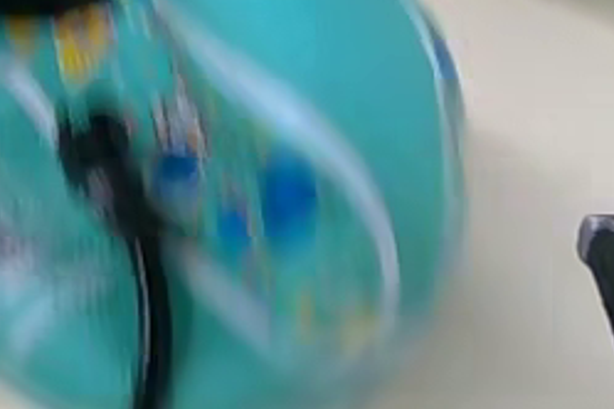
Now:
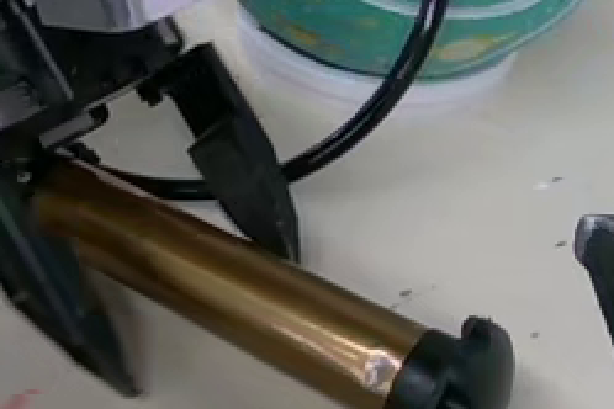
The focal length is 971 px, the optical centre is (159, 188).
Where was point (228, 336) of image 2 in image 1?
out of view
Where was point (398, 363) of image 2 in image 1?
out of view
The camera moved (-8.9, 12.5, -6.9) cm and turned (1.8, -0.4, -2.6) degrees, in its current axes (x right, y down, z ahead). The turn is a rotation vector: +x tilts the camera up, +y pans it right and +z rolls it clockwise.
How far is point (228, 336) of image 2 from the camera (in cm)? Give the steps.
In image 1: out of view, so can't triangulate
Depth by eye ≈ 27.4 cm
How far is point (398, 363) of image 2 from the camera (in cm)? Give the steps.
In image 1: out of view, so can't triangulate
Depth by eye ≈ 24.1 cm
